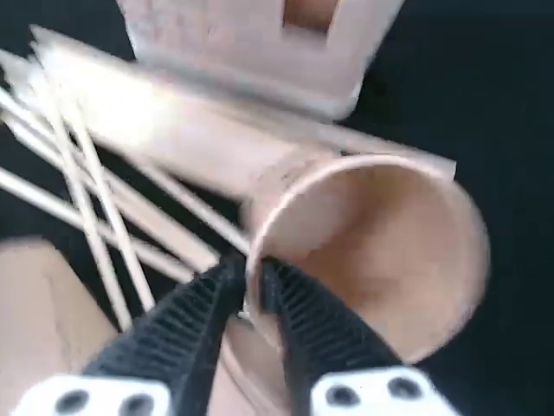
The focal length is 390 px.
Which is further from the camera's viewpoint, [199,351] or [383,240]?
[383,240]

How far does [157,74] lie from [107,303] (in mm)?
128

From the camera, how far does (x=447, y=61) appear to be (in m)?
0.24

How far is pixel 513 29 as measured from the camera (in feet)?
0.80

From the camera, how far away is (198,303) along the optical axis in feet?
0.34

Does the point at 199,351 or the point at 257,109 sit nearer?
the point at 199,351

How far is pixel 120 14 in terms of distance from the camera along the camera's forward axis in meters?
0.23

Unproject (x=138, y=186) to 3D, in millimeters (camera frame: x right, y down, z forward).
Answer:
(-71, -9, 209)

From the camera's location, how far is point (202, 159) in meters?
0.21

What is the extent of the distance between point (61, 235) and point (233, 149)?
0.10 metres

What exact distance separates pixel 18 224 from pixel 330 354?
185mm

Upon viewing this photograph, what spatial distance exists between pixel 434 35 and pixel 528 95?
0.07 m

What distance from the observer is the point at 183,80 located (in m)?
0.23

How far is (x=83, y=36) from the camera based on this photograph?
0.23 meters

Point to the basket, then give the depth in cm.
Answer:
(251, 43), 20.4 cm

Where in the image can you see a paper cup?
[371,251]

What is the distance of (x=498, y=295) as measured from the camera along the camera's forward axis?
0.21 metres

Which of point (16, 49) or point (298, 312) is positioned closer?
point (298, 312)

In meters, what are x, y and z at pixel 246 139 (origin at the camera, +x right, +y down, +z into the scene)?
(-0.014, -0.034, 0.213)
